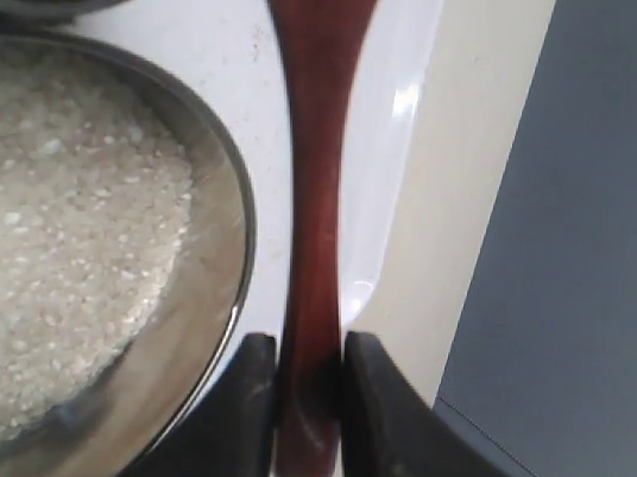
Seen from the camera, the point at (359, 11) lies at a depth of 86 millimetres.
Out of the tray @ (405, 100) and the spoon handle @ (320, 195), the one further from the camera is the tray.
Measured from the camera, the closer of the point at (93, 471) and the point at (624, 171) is the point at (93, 471).
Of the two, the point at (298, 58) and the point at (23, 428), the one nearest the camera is the point at (298, 58).
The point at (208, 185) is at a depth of 162 millimetres.
